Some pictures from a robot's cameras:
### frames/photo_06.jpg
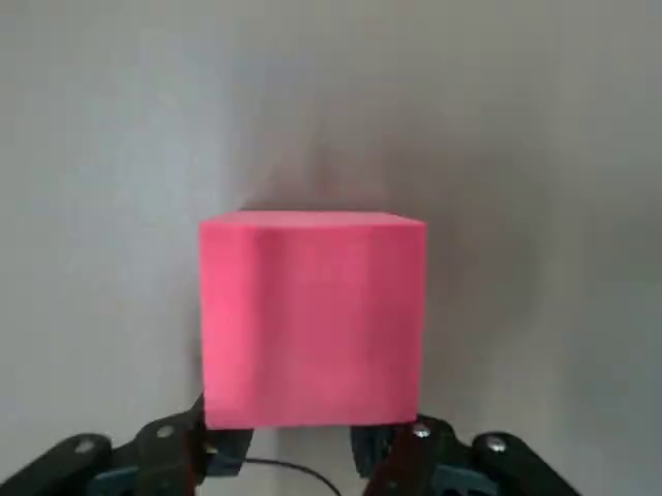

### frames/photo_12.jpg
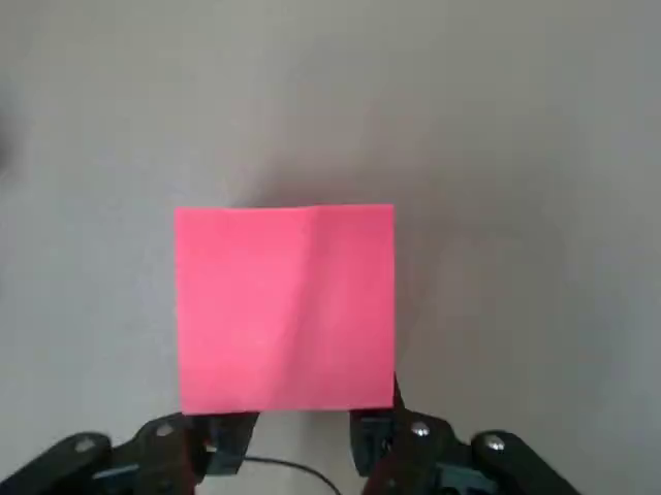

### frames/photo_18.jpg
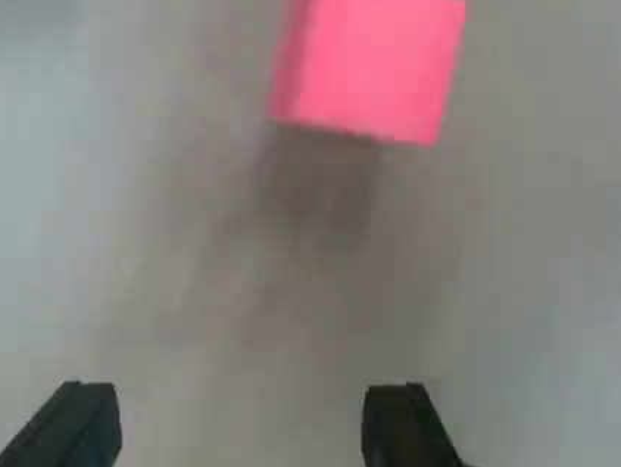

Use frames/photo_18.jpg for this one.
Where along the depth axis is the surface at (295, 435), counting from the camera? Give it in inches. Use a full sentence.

The surface at (295, 435) appears at a camera distance of 12.3 in.

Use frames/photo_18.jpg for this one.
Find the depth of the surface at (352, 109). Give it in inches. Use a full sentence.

In camera coordinates, the surface at (352, 109) has a depth of 9.0 in.

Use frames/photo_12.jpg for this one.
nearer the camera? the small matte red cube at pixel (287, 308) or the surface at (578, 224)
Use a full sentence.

Measured from the camera, the closer of the small matte red cube at pixel (287, 308) and the surface at (578, 224) is the small matte red cube at pixel (287, 308).

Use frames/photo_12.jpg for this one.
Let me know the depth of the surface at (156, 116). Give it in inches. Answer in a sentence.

The camera's distance to the surface at (156, 116) comes out to 6.5 in.

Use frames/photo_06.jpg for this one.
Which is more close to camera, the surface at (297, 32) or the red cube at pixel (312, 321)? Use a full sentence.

From the camera's viewpoint, the closer of the surface at (297, 32) and the red cube at pixel (312, 321) is the red cube at pixel (312, 321).

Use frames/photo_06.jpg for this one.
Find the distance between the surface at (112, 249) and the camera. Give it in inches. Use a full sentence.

From where the picture was taken, the surface at (112, 249) is about 6.2 in away.

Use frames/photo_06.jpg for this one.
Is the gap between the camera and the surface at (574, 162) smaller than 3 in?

no

